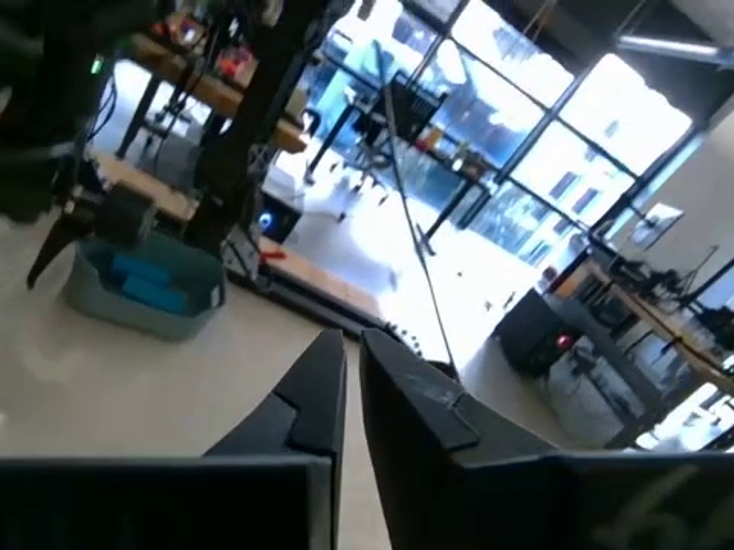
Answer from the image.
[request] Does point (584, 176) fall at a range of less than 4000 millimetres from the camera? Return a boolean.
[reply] false
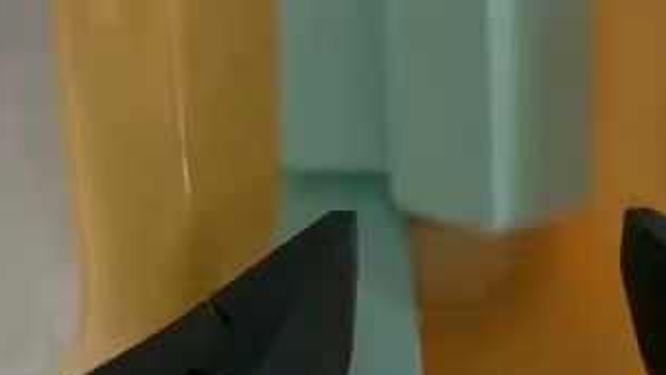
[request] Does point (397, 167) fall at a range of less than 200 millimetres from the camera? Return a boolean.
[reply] true
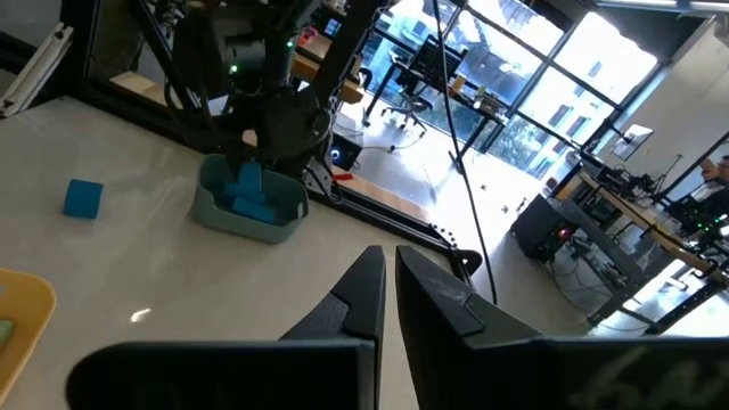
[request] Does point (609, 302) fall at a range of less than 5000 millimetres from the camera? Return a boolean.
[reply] true
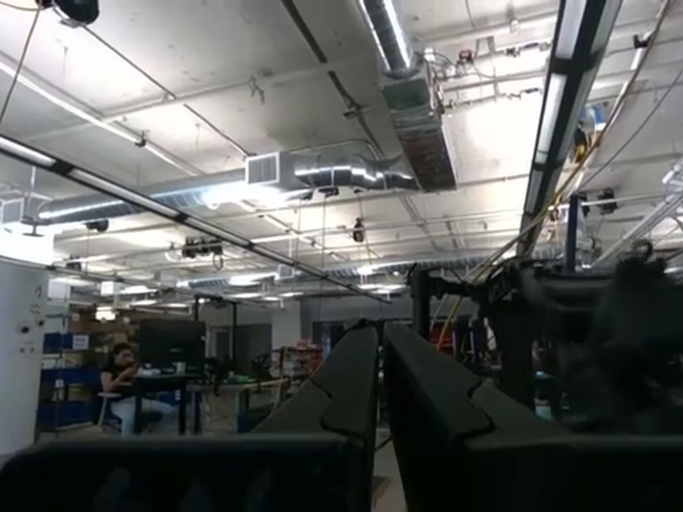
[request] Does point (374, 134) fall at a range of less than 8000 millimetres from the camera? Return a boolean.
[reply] true
